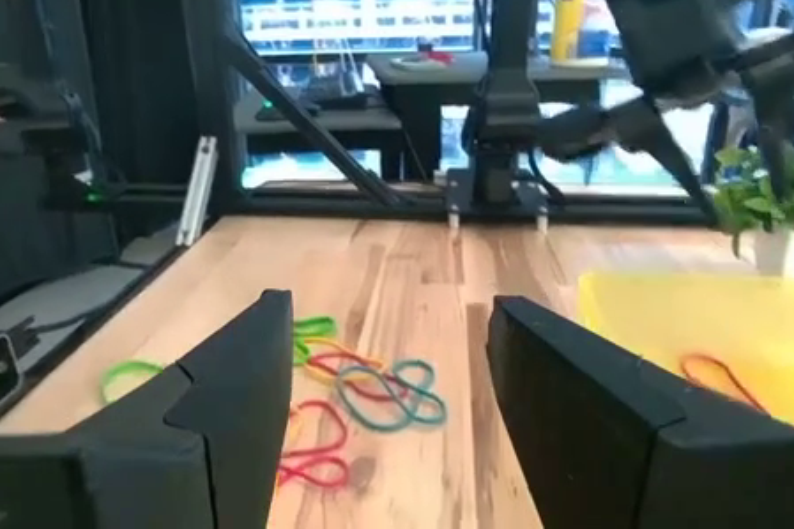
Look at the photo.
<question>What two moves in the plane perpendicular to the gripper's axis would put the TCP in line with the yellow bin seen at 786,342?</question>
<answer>Right 31.1 centimeters, then down 17.7 centimeters.</answer>
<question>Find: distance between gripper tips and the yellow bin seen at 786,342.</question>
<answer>Around 44.0 centimeters.</answer>
